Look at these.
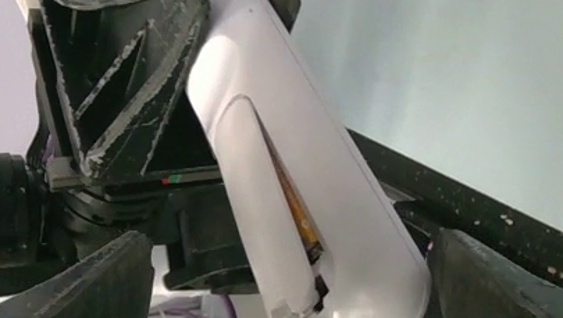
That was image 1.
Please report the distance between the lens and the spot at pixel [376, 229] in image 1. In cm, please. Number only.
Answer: 13.8
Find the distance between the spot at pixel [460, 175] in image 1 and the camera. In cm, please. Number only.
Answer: 37.8
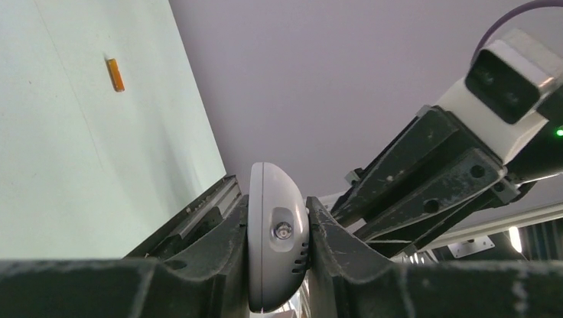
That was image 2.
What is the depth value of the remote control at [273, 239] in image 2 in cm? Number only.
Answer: 9.8
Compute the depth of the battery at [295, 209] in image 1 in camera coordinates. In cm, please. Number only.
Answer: 15.1
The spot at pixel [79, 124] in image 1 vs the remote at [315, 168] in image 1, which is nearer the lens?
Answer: remote at [315, 168] in image 1
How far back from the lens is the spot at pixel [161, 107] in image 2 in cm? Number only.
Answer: 55.6
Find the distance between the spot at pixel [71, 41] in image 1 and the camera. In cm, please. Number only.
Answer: 23.1
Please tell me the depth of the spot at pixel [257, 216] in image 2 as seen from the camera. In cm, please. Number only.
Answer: 10.0
